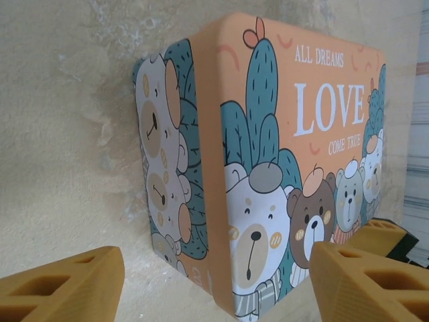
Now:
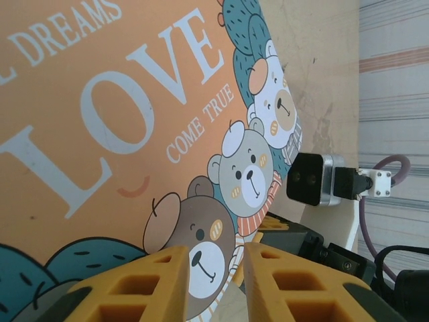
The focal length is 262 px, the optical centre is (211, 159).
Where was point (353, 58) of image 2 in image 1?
[412, 59]
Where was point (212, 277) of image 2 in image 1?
moved
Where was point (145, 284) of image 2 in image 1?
on the gripper
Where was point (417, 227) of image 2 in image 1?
out of view
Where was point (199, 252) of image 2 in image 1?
moved
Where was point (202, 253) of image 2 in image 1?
moved
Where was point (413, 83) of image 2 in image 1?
out of view
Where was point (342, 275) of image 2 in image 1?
on the gripper
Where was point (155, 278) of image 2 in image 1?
on the gripper
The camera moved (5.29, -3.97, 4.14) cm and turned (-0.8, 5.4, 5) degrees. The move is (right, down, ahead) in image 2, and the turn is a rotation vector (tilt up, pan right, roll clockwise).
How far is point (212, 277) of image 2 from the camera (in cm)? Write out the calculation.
Same point in image 1: it moved, so can't triangulate
Depth by eye ≈ 11.4 cm
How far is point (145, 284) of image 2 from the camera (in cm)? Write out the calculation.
Same point in image 1: it moves with the camera, so can't triangulate
Depth by eye ≈ 7.2 cm
